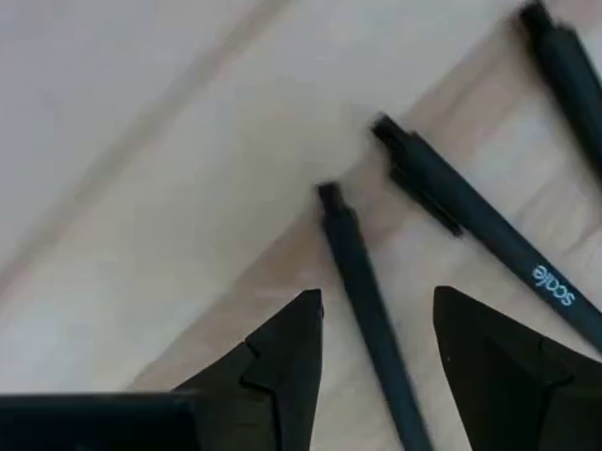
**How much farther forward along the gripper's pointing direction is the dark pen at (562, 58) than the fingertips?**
3 centimetres.

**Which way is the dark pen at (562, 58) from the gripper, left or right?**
Right.

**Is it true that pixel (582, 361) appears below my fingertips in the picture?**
Yes.

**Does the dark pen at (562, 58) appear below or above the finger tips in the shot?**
Above.

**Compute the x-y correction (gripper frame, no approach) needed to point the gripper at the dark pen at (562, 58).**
Right: 5 centimetres / up: 6 centimetres.

